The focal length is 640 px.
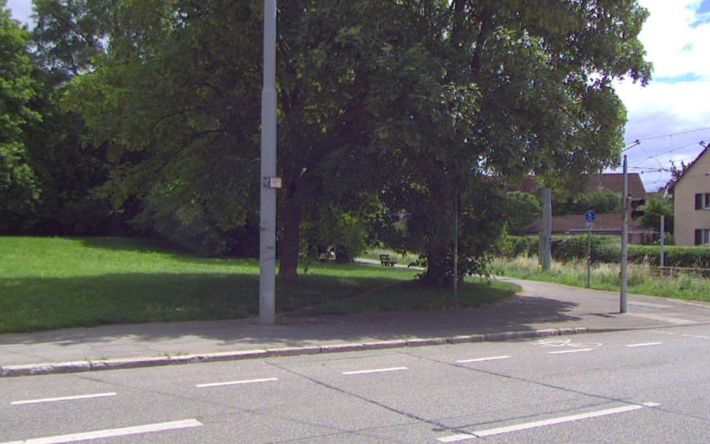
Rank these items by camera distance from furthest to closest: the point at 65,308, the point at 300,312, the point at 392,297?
the point at 392,297 → the point at 300,312 → the point at 65,308

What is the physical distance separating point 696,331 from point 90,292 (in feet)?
42.1

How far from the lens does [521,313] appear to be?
14645 mm

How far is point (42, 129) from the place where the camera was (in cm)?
3760

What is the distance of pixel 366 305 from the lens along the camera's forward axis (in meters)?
14.8

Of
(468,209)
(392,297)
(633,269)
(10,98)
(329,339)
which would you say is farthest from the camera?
(10,98)

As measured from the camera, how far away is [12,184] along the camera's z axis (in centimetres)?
3438

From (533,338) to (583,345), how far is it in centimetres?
93

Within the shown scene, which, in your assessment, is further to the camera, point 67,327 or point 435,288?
point 435,288

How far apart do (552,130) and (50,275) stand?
13.5m

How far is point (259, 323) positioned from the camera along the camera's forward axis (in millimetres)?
11483

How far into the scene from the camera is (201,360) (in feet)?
28.0

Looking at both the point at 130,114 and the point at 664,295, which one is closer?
the point at 130,114

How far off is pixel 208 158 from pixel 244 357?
10298 millimetres

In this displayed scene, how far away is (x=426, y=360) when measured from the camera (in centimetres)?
917

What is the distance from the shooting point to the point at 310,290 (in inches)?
656

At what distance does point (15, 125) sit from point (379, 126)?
94.5ft

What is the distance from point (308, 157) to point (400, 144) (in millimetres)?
2191

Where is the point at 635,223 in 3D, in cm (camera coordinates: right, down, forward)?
(2256, 20, 5347)

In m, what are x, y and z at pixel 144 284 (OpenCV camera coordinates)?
(-5.32, 1.50, 15.82)

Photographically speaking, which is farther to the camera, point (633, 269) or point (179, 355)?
point (633, 269)

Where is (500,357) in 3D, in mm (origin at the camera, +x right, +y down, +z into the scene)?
(2077, 1876, 9310)

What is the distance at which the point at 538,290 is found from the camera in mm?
21260
